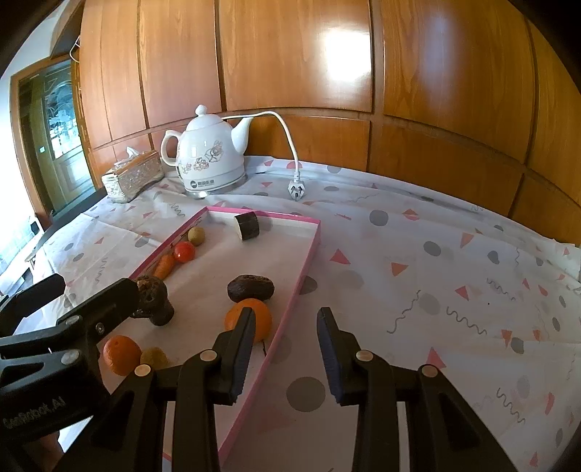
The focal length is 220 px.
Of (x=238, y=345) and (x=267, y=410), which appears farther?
(x=267, y=410)

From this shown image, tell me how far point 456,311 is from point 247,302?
0.239m

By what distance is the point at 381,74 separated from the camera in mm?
303

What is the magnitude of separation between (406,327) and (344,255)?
0.120m

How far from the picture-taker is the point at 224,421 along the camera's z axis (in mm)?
131

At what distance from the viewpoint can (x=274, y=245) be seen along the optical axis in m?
0.293

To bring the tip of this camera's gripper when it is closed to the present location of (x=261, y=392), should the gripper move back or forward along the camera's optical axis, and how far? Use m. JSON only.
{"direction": "forward", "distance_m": 0.024}

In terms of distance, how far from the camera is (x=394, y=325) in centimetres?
19.8

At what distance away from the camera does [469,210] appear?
1.160 feet

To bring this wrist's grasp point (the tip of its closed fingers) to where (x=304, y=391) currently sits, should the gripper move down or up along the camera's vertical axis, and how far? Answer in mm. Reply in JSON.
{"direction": "down", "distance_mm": 73}

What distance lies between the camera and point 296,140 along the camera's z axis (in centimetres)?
47.2

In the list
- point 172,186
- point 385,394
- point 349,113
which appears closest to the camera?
point 385,394

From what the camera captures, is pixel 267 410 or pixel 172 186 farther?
pixel 172 186

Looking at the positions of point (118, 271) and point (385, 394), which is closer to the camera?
point (385, 394)

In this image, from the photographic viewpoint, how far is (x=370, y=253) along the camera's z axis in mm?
281

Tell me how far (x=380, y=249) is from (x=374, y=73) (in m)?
0.354

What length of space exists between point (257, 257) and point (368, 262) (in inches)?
5.51

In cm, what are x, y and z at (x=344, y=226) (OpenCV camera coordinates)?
(8.6, -4.0, 31.9)

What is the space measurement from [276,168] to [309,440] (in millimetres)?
495

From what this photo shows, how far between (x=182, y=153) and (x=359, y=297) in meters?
0.422

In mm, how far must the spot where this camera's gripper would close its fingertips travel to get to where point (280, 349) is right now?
73

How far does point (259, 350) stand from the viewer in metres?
0.182

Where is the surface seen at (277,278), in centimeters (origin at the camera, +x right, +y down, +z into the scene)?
(-0.8, 2.8, 24.8)

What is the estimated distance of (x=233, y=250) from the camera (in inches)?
11.42

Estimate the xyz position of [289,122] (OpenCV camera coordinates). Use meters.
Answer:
(0.011, -0.300, 0.449)

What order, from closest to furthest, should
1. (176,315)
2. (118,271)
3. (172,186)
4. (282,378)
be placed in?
(282,378) → (176,315) → (118,271) → (172,186)

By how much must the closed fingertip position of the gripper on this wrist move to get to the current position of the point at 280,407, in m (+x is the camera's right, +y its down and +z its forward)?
(-0.005, 0.082, 0.014)
